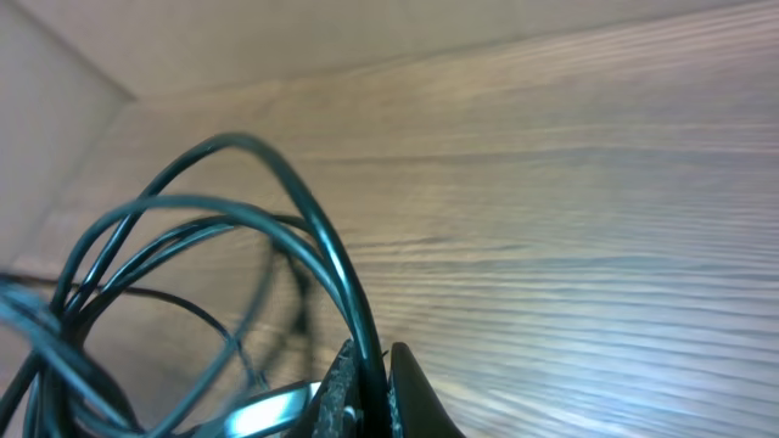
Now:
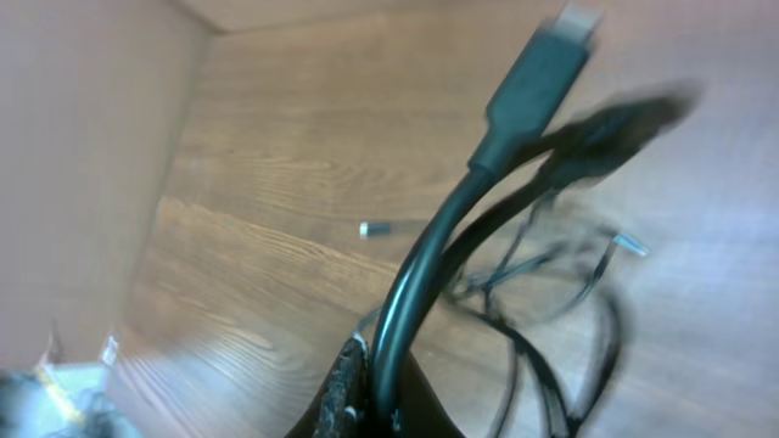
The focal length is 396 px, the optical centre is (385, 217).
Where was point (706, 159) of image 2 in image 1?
[538, 194]
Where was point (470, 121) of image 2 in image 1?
[336, 168]
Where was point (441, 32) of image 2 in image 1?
[323, 94]
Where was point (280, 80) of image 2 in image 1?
[174, 139]
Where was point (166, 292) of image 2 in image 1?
out of view
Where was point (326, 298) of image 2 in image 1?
[159, 361]
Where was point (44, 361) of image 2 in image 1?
out of view
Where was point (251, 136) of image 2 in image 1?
[132, 191]
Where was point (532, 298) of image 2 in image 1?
hidden
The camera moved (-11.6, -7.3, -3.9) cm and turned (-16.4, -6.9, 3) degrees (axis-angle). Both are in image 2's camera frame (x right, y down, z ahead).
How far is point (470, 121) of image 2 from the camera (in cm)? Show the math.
Match in image 1: (336, 168)
Lens distortion: small
Corrected for the turn = (336, 168) rotated by (16.4, 6.9, -3) degrees = (376, 48)
Shift in x = 376 - 470 = -94 px
Pixels from centre = 376 - 385 = -9 px
Depth = (focal length · move right - pixels from centre · move ahead) / shift = (396 · (-11.6) - (-9) · (-3.9)) / (-94) = (-4593.6 - 35.1) / (-94) = -4628.7 / (-94) = 49.2 cm
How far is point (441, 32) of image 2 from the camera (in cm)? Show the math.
Match in image 1: (323, 94)
Lens distortion: small
Corrected for the turn = (323, 94) rotated by (16.4, 6.9, -3) degrees = (356, -41)
Shift in x = 356 - 441 = -85 px
Pixels from centre = 356 - 385 = -29 px
Depth = (focal length · move right - pixels from centre · move ahead) / shift = (396 · (-11.6) - (-29) · (-3.9)) / (-85) = (-4593.6 - 113.1) / (-85) = -4706.7 / (-85) = 55.4 cm
